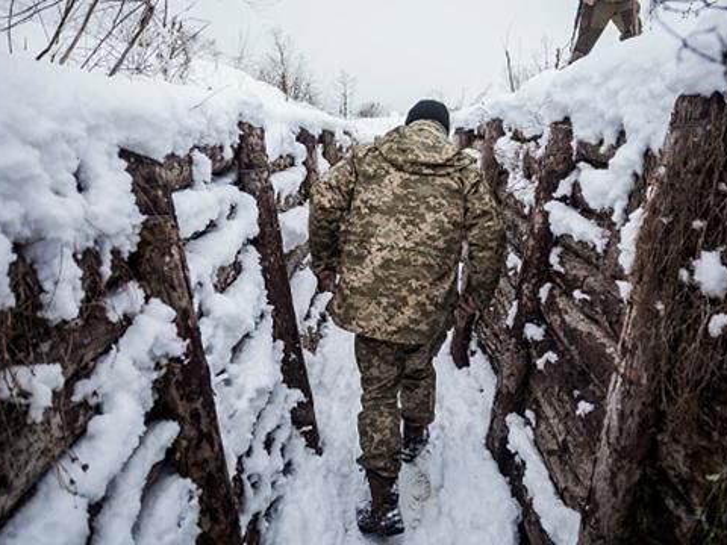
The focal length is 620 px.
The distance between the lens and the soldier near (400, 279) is 8.4 feet.
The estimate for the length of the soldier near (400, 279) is 5.9 feet.
